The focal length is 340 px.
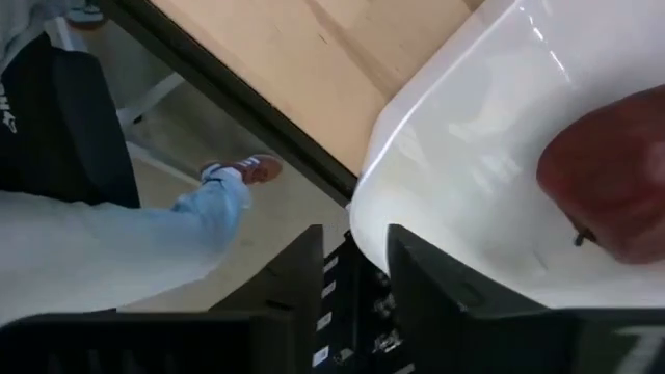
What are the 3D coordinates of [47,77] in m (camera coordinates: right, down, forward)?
(-0.475, -0.186, 0.556)

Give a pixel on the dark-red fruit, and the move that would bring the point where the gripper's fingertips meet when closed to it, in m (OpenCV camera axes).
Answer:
(613,197), offset (0.110, -0.015, 0.034)

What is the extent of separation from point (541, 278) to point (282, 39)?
203 millimetres

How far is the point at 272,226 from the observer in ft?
3.75

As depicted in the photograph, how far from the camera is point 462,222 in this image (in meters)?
0.20

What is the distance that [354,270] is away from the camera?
356 millimetres

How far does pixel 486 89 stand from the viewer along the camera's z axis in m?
0.17

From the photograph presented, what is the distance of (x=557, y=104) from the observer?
0.542ft

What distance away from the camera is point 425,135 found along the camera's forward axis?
0.584 feet

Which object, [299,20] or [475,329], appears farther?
[299,20]

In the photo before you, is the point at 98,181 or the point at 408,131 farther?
the point at 98,181

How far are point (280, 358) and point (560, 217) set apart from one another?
0.20 m

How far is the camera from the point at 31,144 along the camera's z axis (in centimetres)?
56.3

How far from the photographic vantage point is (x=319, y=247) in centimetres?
8.9

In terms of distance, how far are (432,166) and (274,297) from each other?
145 mm

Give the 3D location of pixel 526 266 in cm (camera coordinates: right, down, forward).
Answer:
(11.9, 4.8, 20.6)

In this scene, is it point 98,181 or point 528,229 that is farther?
point 98,181

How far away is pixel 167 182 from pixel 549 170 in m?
1.11
